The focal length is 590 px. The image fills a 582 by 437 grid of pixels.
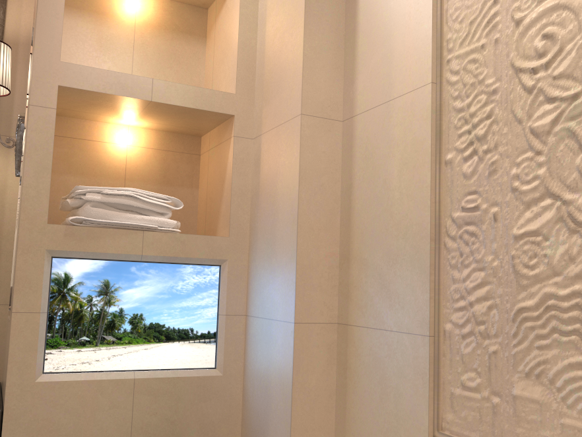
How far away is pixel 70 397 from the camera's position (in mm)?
1785

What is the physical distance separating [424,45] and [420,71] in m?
0.07

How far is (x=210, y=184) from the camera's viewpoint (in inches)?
90.6

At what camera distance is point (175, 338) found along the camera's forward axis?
1970mm

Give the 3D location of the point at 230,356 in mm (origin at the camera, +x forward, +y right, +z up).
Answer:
(2033, -211, -480)

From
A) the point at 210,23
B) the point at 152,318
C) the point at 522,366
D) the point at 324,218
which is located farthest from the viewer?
the point at 210,23

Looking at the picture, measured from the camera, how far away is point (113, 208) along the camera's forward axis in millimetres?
1930

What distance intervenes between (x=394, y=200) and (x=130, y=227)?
879mm

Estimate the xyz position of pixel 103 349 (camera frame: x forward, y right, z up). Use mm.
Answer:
(1859, -602, -420)

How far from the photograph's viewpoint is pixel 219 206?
7.17ft

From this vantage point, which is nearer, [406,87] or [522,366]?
[522,366]

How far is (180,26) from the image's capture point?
8.04 ft

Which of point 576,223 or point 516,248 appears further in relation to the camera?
point 516,248

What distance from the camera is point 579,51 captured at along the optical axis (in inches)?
45.6

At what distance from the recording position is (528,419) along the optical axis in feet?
3.90

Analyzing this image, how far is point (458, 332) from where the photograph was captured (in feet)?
4.54

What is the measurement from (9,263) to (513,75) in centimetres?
185

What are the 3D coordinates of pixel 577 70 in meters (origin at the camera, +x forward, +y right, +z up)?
(1.17, 0.56, 0.29)

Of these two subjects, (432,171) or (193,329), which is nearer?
(432,171)

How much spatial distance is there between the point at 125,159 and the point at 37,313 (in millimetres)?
757

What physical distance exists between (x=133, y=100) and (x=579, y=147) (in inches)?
55.2

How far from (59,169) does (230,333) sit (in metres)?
0.90

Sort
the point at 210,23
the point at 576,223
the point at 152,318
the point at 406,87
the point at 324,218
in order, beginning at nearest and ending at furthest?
the point at 576,223 → the point at 406,87 → the point at 324,218 → the point at 152,318 → the point at 210,23
